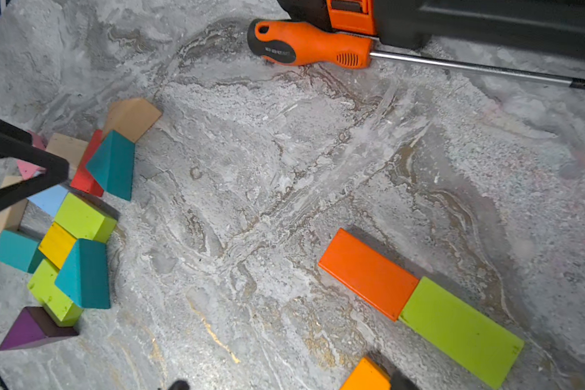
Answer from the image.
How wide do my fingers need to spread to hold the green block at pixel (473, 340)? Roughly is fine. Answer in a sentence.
The real-world width of the green block at pixel (473, 340) is close to 0.03 m.
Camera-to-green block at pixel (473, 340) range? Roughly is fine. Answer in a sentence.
From the lens, the green block at pixel (473, 340) is about 0.19 m away.
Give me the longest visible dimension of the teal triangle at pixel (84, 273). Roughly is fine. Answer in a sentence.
The object referred to as the teal triangle at pixel (84, 273) is roughly 0.06 m long.
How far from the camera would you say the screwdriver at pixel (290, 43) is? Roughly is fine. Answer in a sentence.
Seen from the camera, the screwdriver at pixel (290, 43) lies at a depth of 0.27 m.
